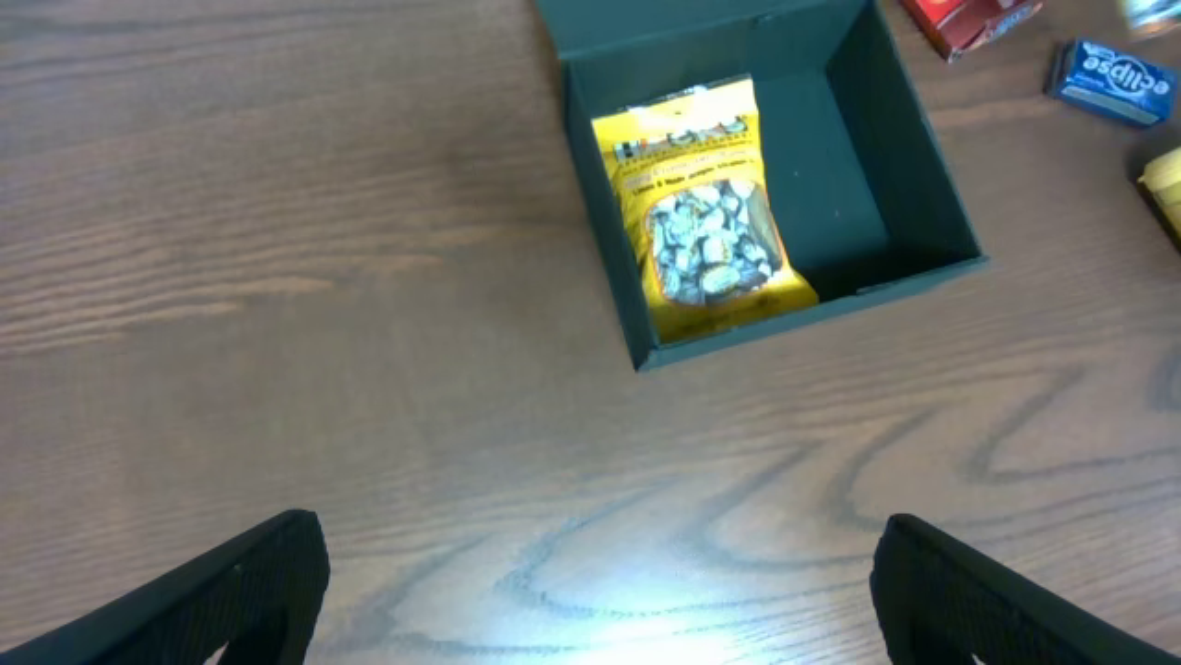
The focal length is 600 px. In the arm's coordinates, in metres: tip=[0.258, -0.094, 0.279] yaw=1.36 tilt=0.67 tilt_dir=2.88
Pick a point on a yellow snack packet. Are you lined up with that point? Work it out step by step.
Yellow snack packet: pixel (678, 145)
Where the gripper would land if it went straight down: (573, 484)
Error right in the image ≈ 0.066 m
Error up in the image ≈ 0.220 m
Image right, in the arm's axes = (cos(yaw), sin(yaw)) = (cos(1.36), sin(1.36)) = (0.209, 0.978)
Image up, in the arm's axes = (-sin(yaw), cos(yaw)) = (-0.978, 0.209)
Move = error right × image right + error up × image up = 0.066 × (0.209, 0.978) + 0.220 × (-0.978, 0.209) = (-0.201, 0.111) m
Target = tip + move = (0.258, -0.094) + (-0.201, 0.111) = (0.057, 0.017) m
Distance to move = √((-0.201)² + 0.111²) = 0.230 m
Lined up (within 0.02 m)? 0.230 ≥ 0.02, so no
